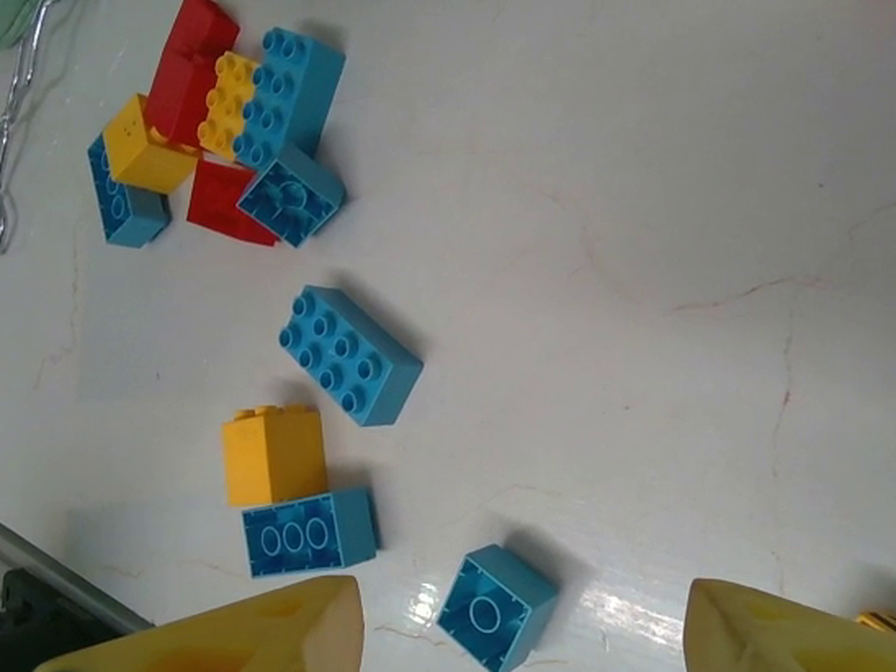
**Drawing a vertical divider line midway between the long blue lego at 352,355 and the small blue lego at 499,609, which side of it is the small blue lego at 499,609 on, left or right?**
Right.

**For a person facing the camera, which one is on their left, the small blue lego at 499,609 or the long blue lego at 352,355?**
The small blue lego.

